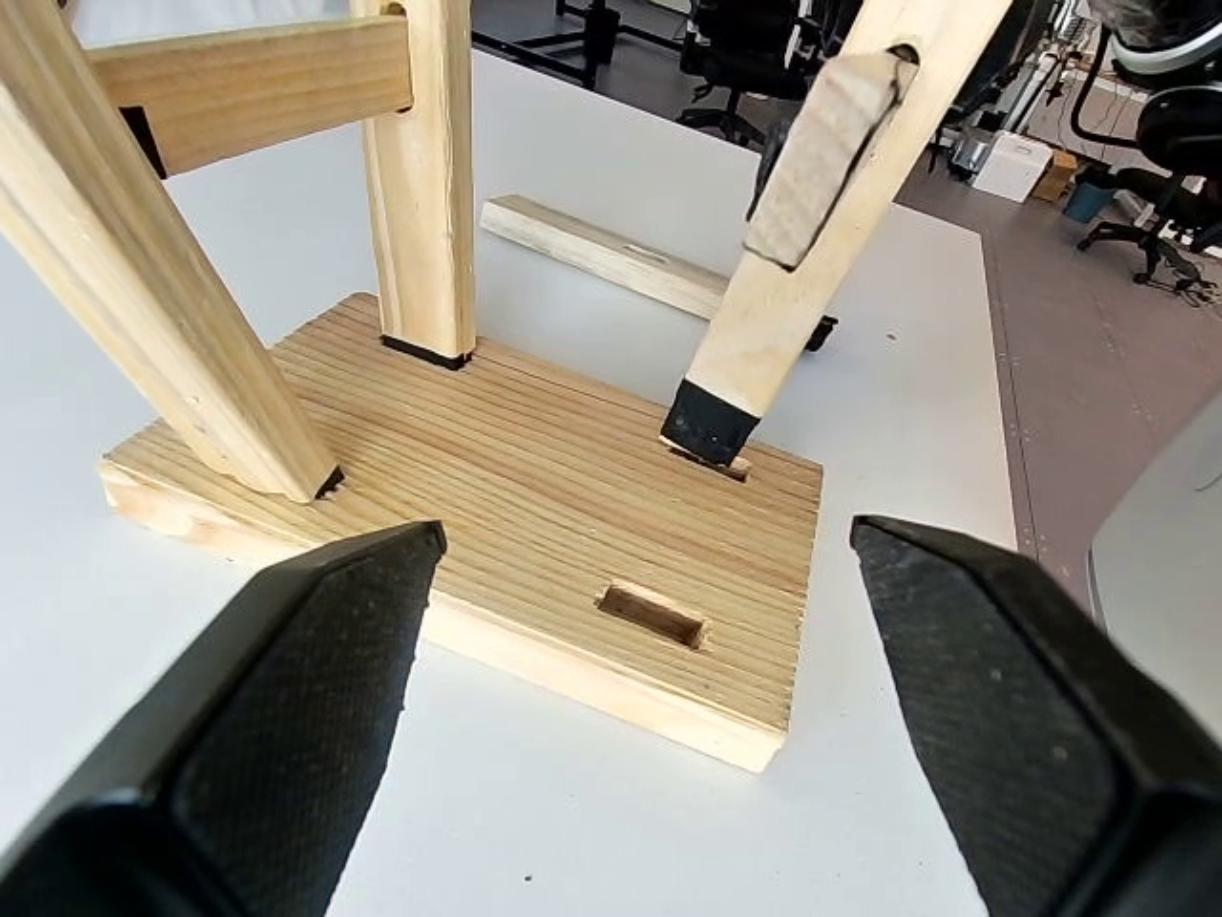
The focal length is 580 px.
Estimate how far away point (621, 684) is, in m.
0.185
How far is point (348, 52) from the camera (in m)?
0.166
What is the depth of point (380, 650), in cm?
7.8
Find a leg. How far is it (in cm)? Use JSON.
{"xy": [90, 218], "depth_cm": 11.3}
